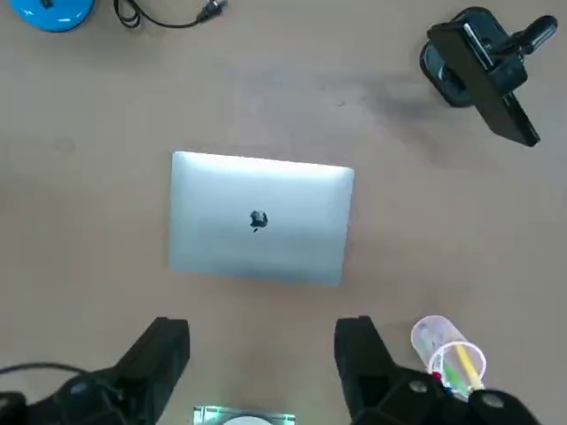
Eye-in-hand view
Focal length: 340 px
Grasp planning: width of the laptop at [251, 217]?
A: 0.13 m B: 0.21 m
B: 0.21 m
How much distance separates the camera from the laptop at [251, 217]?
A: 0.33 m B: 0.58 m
B: 0.58 m
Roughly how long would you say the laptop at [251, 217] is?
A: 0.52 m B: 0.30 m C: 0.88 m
B: 0.30 m
